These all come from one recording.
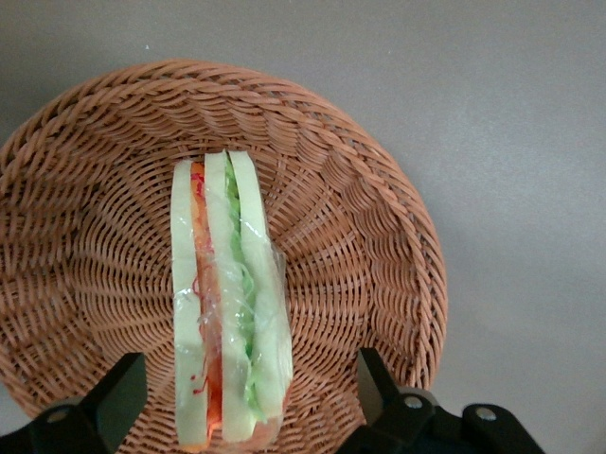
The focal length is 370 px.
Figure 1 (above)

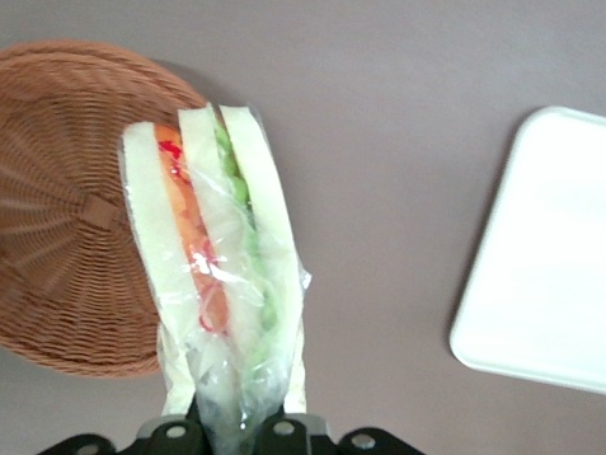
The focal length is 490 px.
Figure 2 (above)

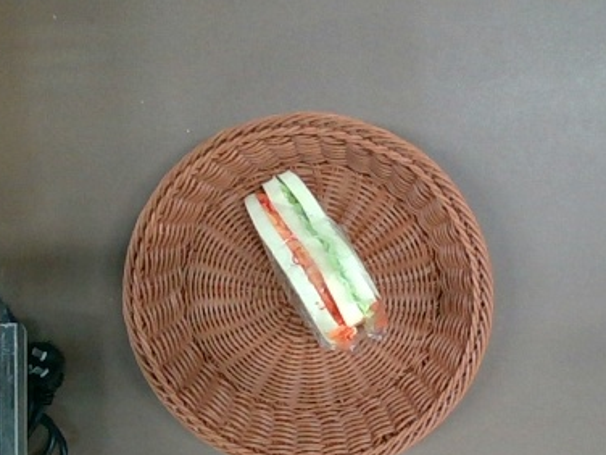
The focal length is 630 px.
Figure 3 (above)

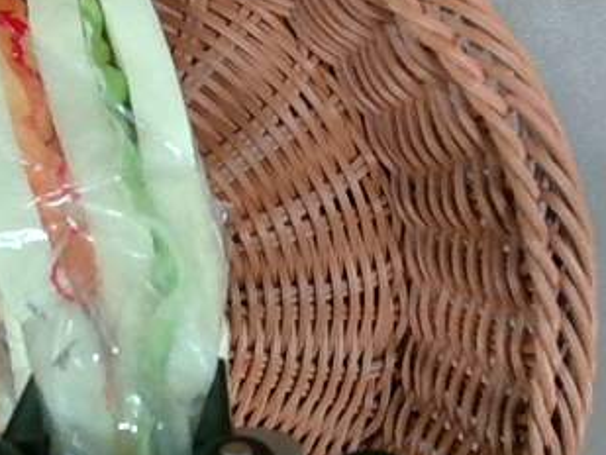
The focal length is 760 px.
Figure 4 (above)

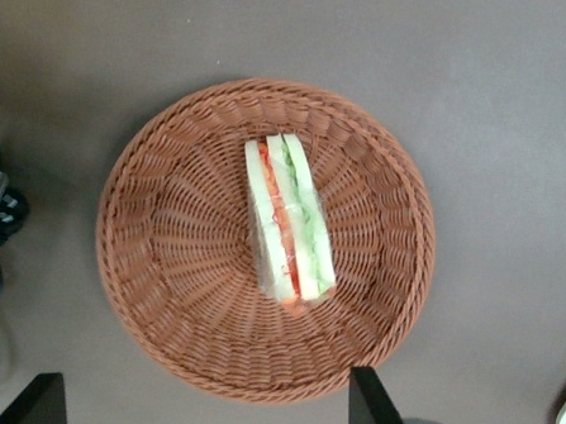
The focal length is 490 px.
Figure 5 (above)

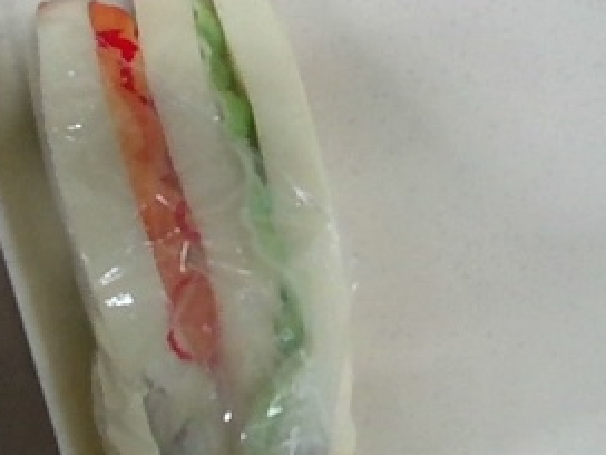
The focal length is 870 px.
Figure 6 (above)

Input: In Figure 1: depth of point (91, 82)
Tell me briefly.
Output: The camera is separated from point (91, 82) by 18.9 centimetres.
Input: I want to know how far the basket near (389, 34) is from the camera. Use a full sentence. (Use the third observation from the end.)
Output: The distance from the camera to the basket near (389, 34) comes out to 17.6 centimetres.
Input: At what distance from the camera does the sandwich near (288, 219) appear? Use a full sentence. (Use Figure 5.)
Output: Looking through the camera, the sandwich near (288, 219) is about 38.1 centimetres away.
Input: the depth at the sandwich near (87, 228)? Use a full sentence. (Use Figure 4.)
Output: Judging by eye, the sandwich near (87, 228) is 14.6 centimetres from the camera.
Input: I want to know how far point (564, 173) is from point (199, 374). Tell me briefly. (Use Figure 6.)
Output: The distance separating point (564, 173) and point (199, 374) is roughly 11.3 centimetres.
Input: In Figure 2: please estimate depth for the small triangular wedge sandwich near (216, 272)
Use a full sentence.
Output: The distance between the lens and the small triangular wedge sandwich near (216, 272) is 14.6 centimetres.
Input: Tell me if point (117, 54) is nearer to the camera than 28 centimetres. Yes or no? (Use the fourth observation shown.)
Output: Yes
